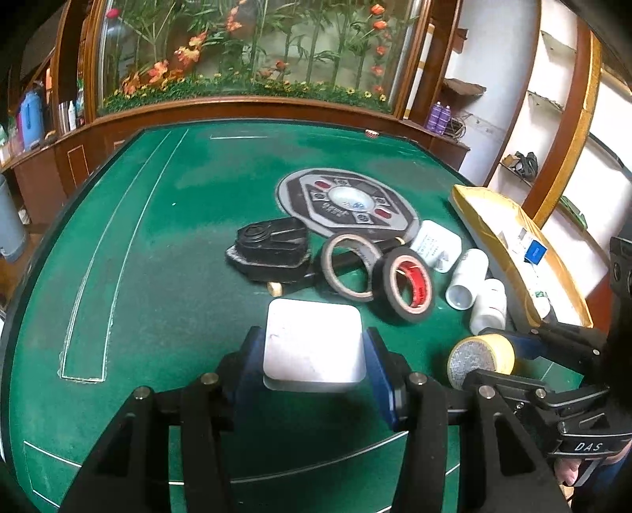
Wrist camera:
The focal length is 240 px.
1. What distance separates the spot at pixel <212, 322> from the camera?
around 15.5cm
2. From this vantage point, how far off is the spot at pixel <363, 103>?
around 117.9cm
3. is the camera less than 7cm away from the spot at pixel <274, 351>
no
